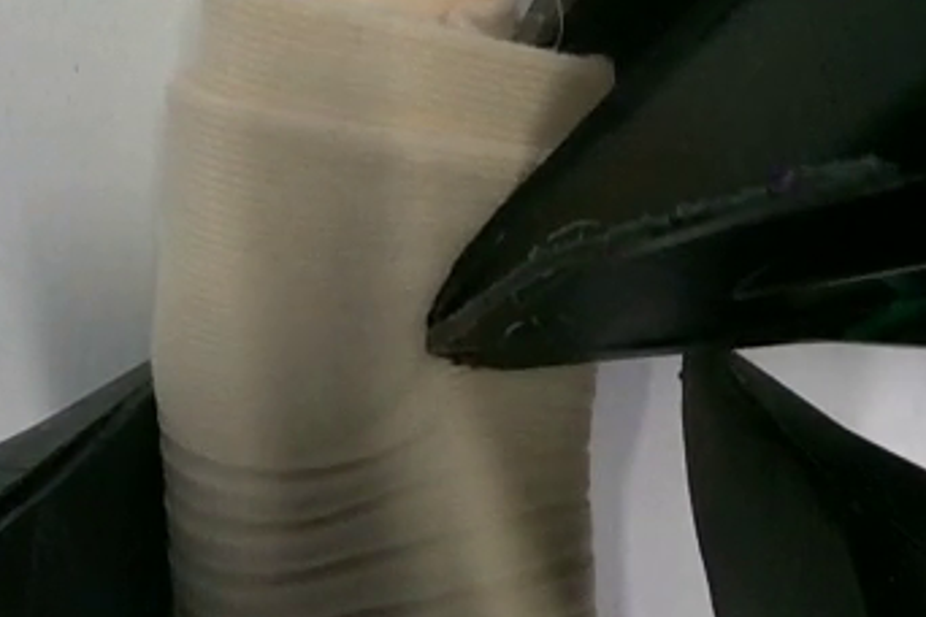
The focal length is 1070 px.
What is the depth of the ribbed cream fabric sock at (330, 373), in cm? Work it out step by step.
True span ≈ 5.1 cm
Edges: (154, 369), (592, 381)
Span in the image = √((592 - 154)² + (381 - 369)²) = 438 px
Distance from the camera = focal length · true span / span in the image = 1070 · 5.1 / 438 = 12.5 cm
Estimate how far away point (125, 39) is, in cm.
13.4
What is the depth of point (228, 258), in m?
0.11
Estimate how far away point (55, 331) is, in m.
0.14
